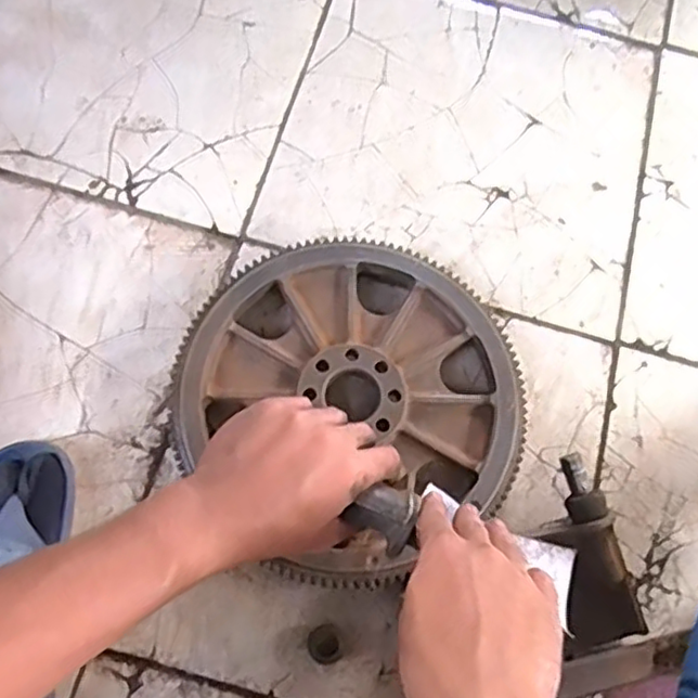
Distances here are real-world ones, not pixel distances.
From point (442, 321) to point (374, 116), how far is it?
271 millimetres

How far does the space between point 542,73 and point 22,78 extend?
1.924 feet

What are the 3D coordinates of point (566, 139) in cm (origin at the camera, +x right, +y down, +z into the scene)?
(24.6, -23.7, 79.3)

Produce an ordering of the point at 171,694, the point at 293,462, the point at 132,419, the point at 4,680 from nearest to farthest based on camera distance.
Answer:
the point at 4,680 → the point at 293,462 → the point at 171,694 → the point at 132,419

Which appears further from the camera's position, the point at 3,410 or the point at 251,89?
the point at 251,89

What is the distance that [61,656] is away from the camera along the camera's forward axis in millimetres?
286

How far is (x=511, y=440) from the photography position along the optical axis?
636 millimetres

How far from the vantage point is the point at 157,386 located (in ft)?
2.213

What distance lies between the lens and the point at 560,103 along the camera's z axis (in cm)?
80.7

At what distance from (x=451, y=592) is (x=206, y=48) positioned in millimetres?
696

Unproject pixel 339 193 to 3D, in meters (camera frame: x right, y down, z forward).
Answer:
(-0.010, -0.167, 0.756)

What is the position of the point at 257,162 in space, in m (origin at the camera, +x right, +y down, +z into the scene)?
(-0.099, -0.203, 0.761)

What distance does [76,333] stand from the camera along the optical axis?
26.97 inches

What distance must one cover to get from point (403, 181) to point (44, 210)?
1.237 ft

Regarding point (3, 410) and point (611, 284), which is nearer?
point (3, 410)

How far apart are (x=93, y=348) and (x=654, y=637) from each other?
0.577 m

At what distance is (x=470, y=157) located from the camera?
2.556ft

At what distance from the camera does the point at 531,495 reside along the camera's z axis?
66.7cm

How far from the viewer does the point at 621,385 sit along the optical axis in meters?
0.708

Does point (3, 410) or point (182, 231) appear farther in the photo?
point (182, 231)

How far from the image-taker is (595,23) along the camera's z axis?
2.800ft

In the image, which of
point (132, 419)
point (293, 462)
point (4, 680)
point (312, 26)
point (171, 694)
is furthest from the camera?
point (312, 26)

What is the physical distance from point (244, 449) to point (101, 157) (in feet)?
1.585
